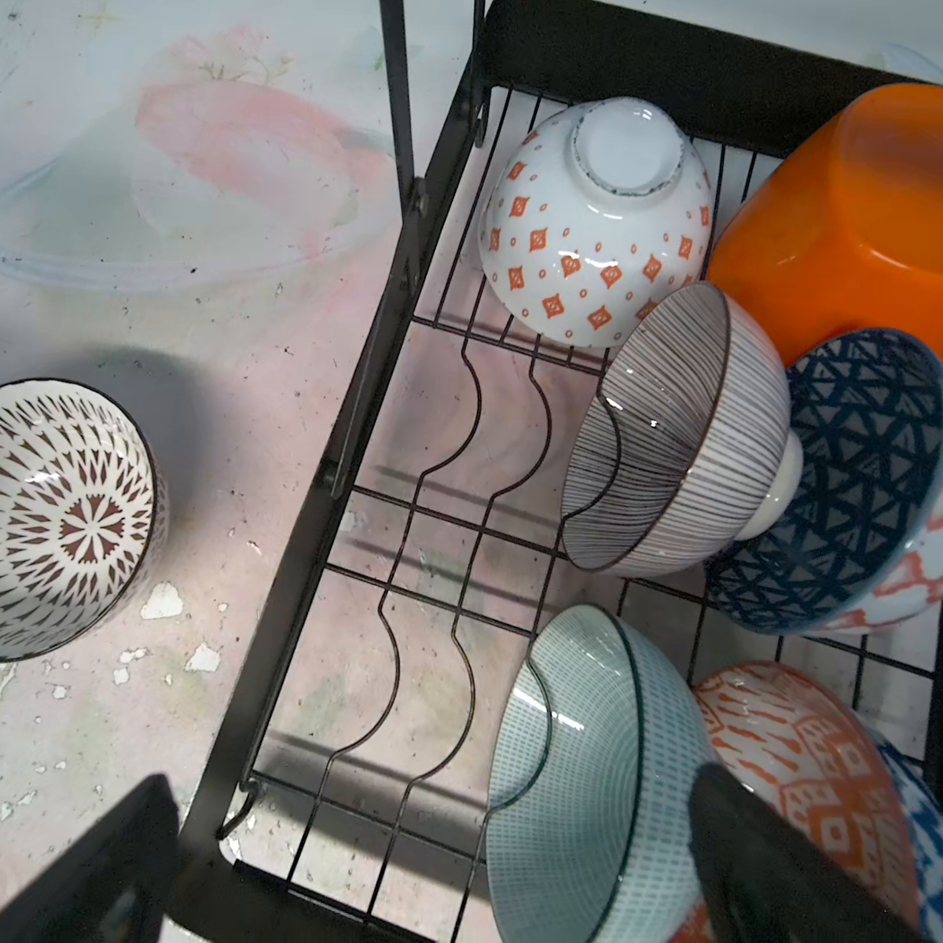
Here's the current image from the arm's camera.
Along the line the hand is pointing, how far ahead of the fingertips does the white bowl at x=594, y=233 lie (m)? 0.193 m
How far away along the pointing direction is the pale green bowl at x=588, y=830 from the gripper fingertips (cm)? 7.0 cm
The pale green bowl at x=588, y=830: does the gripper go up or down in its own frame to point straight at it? down
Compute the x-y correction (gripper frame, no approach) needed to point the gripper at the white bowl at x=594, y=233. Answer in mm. 77 mm to the right; 78 mm up
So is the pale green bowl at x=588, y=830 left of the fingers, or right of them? right
